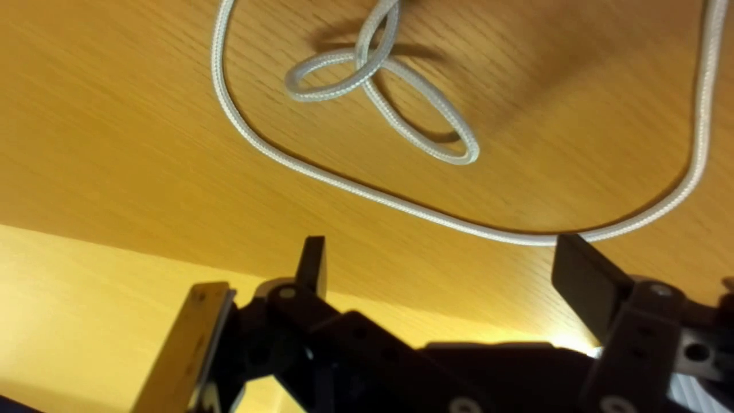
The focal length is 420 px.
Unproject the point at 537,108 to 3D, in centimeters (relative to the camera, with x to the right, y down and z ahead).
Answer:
(8.5, -5.0, 21.0)

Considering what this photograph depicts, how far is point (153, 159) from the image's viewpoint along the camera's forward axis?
11.28 inches

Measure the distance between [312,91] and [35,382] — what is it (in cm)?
69.5

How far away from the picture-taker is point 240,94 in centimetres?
24.0

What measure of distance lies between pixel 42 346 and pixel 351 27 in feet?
1.923

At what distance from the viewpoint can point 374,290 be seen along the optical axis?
327 millimetres

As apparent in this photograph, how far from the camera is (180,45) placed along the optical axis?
0.747 ft

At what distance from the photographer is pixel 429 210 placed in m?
0.265

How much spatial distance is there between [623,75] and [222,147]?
0.223 meters

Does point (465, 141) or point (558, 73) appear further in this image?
point (465, 141)

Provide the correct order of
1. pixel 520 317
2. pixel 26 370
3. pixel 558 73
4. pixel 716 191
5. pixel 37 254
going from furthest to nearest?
pixel 26 370 > pixel 37 254 > pixel 520 317 > pixel 716 191 > pixel 558 73

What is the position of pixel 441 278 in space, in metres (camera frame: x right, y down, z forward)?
(0.054, 0.051, 0.304)

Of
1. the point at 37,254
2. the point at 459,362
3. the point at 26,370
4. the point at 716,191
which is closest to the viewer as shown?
the point at 459,362

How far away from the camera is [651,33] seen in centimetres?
18.0

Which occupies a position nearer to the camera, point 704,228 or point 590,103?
point 590,103

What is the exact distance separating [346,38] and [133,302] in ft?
1.155

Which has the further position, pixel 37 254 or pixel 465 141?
pixel 37 254

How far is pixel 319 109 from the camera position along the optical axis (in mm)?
236

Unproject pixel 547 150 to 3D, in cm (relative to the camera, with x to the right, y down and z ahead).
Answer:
(9.6, -3.0, 22.4)

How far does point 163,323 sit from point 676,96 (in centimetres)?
45.7

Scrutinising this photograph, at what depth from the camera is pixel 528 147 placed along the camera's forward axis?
0.225 metres

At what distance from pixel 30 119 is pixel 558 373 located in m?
0.347

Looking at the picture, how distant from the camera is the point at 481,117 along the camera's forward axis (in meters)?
0.219
